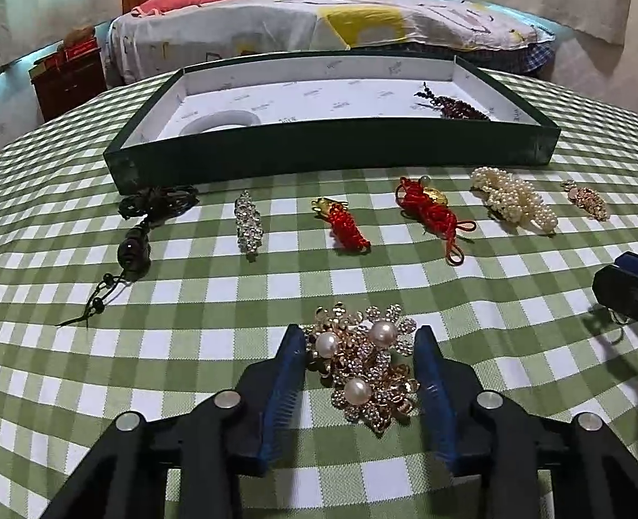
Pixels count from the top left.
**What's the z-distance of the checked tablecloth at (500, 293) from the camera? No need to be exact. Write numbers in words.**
One hundred forty-three millimetres

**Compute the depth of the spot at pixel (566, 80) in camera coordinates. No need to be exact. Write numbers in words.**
One thousand one hundred ninety-eight millimetres

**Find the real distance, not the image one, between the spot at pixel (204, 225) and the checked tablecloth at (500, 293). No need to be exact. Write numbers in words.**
One hundred fifty-eight millimetres

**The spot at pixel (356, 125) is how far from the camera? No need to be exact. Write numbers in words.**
One hundred ninety-two millimetres

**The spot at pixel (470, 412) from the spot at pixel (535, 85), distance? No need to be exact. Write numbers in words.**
Five hundred thirty-two millimetres

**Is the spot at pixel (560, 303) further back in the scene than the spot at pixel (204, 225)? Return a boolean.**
False

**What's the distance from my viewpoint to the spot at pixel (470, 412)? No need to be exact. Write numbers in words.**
Seventy-one millimetres

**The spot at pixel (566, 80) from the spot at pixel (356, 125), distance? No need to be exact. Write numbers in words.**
One thousand seven hundred fifty-five millimetres

